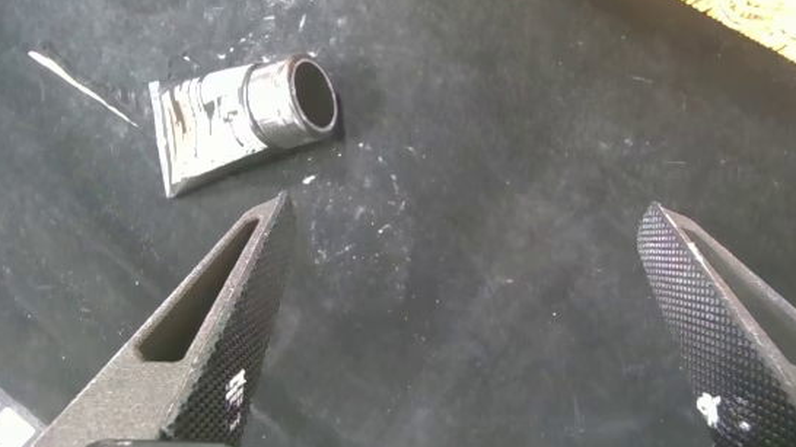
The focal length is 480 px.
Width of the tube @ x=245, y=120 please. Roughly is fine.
approx. 0.05 metres
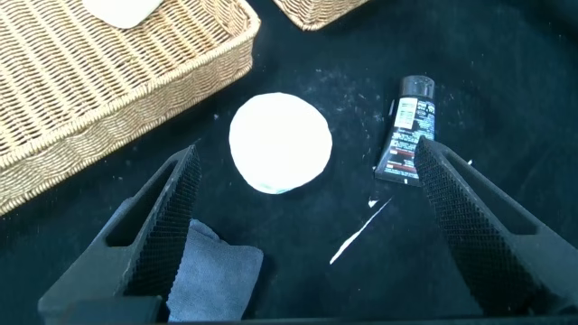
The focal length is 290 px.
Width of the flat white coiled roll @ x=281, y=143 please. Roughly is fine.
approx. 0.10 metres
